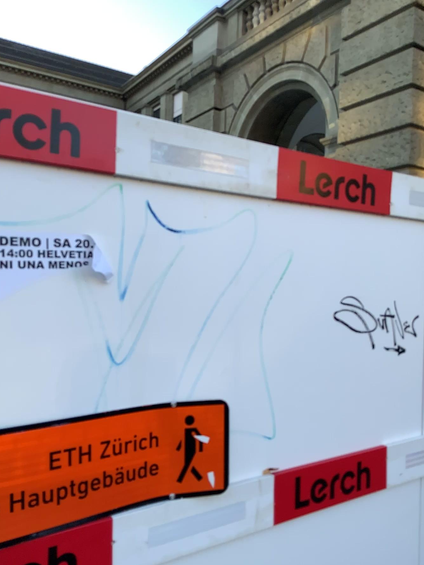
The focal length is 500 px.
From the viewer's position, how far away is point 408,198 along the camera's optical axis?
178 centimetres

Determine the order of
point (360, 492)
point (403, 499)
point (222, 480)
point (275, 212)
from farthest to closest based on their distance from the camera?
point (403, 499) > point (360, 492) > point (275, 212) > point (222, 480)

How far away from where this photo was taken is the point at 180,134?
130cm

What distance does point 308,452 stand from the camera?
61.8 inches

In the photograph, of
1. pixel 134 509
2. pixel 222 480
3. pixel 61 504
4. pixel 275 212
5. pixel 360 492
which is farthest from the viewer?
pixel 360 492

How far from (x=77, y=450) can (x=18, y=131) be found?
719 mm

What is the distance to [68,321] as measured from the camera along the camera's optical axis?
1.14m

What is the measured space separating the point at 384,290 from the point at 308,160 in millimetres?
556

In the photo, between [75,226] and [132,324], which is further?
[132,324]

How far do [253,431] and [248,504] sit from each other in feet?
0.66

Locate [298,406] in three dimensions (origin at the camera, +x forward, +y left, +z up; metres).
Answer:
(1.55, -0.27, -0.39)

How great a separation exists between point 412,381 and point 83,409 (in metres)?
1.28

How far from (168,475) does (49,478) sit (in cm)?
31

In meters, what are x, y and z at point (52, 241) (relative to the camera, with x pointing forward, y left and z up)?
(1.12, 0.36, 0.09)

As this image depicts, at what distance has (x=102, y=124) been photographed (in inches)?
46.1

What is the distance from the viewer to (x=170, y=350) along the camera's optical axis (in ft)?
4.24

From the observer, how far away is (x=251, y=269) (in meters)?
1.43

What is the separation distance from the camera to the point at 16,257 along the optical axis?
107 centimetres

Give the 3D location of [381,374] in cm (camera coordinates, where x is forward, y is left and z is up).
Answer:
(177, -61, -33)

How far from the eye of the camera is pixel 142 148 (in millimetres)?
1242

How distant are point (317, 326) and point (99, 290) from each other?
0.74 m

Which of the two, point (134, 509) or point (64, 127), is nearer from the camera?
point (64, 127)

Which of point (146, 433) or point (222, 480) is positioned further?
point (222, 480)
